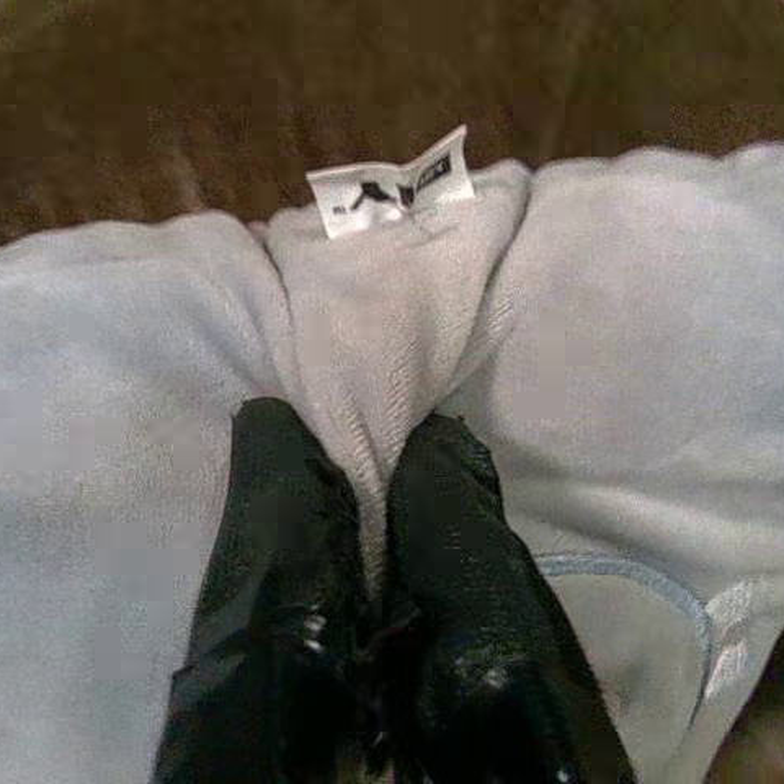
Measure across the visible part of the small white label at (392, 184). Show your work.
Actual span ~ 3.3 cm
Edge pixels: (317, 207), (465, 162)
Span in the image = sqrt((465 - 317)**2 + (207 - 162)**2) = 155 px
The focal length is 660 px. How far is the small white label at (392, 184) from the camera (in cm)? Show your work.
Distance = focal length * actual span / span in the image = 660 * 3.3 / 155 = 14.1 cm
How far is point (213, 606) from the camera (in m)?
0.063
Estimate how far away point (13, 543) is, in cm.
10.5
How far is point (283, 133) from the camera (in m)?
0.355
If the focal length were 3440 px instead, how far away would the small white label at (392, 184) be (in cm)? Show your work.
Distance = focal length * actual span / span in the image = 3440 * 3.3 / 155 = 73.2 cm
